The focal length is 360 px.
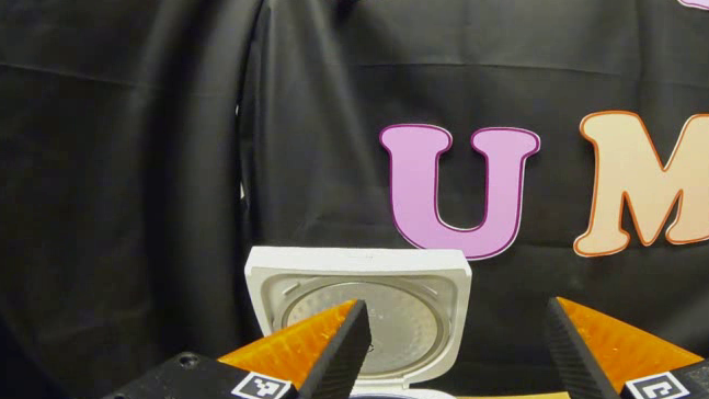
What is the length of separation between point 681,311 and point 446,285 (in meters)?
0.585

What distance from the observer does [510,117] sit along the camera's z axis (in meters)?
0.541

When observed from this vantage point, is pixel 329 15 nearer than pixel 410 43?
No

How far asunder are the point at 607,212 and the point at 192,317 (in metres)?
0.772

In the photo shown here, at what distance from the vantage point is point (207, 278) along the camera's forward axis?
1.996 ft

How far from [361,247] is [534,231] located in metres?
0.325

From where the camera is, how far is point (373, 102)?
659 millimetres

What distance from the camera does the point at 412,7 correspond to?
59.4cm

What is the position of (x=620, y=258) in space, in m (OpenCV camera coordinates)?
(0.466, 0.144, 0.497)

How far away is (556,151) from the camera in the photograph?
513 millimetres

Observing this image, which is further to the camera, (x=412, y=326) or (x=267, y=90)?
(x=267, y=90)

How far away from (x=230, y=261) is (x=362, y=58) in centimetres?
52.1

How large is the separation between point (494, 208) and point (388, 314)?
321 millimetres

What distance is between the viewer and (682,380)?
49 millimetres

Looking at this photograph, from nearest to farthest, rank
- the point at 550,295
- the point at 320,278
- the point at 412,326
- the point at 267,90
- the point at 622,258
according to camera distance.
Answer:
the point at 320,278 < the point at 412,326 < the point at 622,258 < the point at 550,295 < the point at 267,90

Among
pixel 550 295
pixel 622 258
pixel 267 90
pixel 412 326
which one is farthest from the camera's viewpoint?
pixel 267 90

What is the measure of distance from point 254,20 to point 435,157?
1.662 feet

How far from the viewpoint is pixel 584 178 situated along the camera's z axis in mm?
499

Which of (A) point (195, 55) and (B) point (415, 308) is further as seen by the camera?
(A) point (195, 55)

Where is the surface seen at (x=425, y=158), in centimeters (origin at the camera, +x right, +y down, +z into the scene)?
(12.9, -8.5, 62.4)

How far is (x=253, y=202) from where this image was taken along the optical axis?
694 mm

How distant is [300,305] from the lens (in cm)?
36.1

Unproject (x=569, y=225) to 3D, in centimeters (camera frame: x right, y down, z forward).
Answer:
(36.5, 6.3, 52.6)
